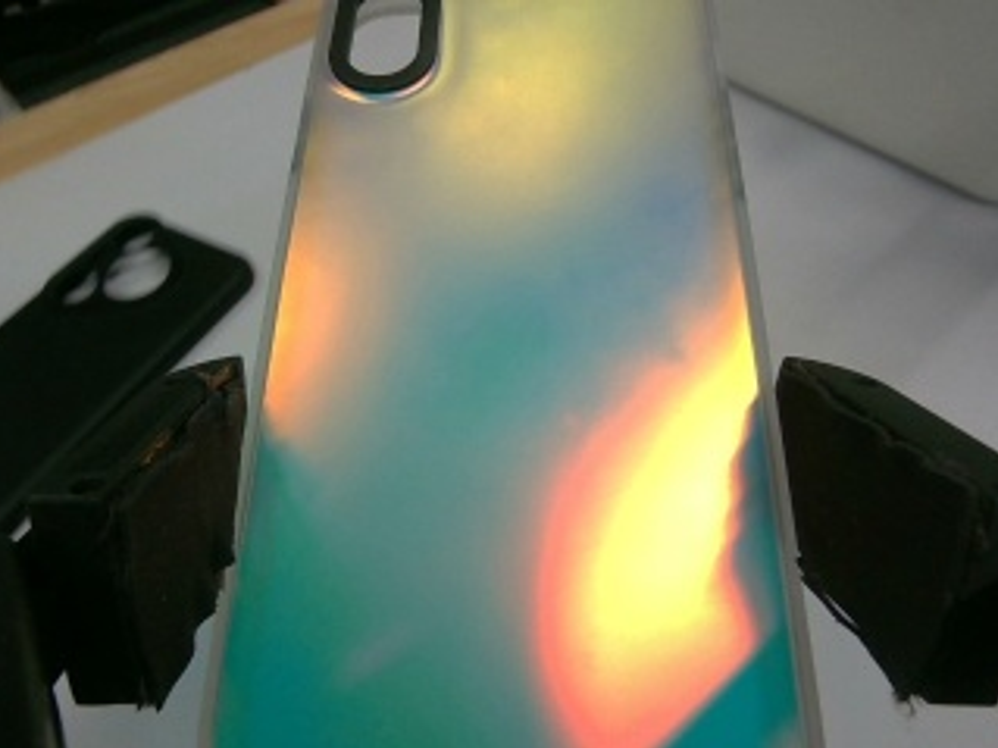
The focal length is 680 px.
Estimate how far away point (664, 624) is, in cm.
8.3
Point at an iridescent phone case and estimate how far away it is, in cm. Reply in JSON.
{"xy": [517, 424], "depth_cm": 9.1}
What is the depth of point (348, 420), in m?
0.092
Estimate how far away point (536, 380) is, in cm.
9.2
